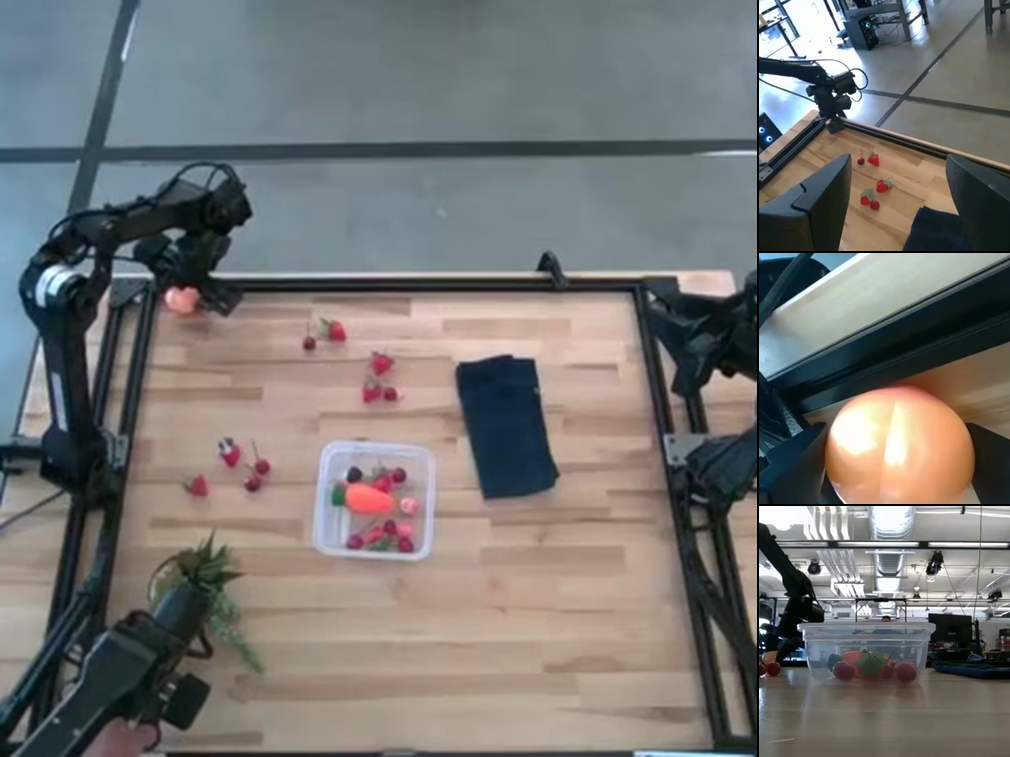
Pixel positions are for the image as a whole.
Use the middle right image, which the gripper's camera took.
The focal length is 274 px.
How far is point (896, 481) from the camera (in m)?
0.09
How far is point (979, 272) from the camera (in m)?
0.09
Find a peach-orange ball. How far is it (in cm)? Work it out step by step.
Pixel: (899, 453)
Edges: (826, 449), (974, 459)
Apparent span = sqrt((974 - 826)**2 + (459 - 449)**2) = 148 px
Physical span ~ 5.1 cm
Distance = focal length * physical span / apparent span = 274 * 5.1 / 148 = 9.4 cm
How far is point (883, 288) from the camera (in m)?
0.10
